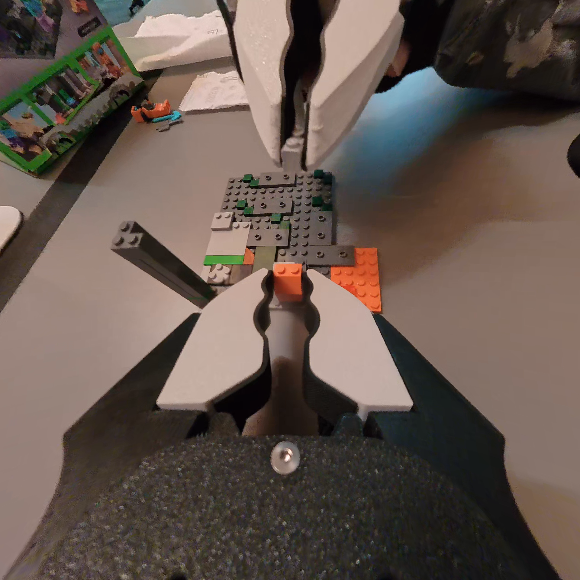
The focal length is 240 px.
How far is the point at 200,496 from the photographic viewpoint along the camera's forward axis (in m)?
0.044

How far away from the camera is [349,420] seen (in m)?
0.059

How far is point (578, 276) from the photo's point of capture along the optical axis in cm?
14.9

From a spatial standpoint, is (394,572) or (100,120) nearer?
(394,572)

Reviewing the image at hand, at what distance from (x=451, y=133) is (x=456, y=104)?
0.042m

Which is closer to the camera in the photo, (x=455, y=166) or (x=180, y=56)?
(x=455, y=166)

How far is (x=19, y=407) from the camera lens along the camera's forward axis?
0.546ft

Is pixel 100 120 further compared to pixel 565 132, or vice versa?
pixel 100 120

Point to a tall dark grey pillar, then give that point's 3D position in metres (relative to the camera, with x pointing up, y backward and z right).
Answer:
(160, 260), at (0.015, -0.123, -0.065)

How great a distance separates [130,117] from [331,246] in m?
0.324

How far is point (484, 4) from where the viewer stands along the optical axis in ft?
0.495

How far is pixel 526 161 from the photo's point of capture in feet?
0.627

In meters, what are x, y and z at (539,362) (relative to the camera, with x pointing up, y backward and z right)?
(-0.040, -0.133, 0.137)

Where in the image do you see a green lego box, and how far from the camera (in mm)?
[62,94], 272 mm

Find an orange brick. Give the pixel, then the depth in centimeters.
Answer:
(287,282), 13.8 centimeters

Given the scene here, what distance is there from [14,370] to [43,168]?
0.242 metres

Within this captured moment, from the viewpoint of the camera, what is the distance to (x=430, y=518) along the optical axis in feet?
0.137

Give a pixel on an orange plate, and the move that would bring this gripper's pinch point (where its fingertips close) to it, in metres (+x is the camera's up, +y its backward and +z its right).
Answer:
(357,279), offset (-0.002, -0.024, 0.048)

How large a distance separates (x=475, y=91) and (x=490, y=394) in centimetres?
27.6

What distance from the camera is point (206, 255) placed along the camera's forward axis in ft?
0.629

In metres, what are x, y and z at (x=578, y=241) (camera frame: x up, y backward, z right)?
(0.032, -0.159, 0.188)

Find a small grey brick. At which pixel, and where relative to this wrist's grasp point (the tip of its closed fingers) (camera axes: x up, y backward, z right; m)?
(291, 155), offset (0.045, 0.046, 0.002)
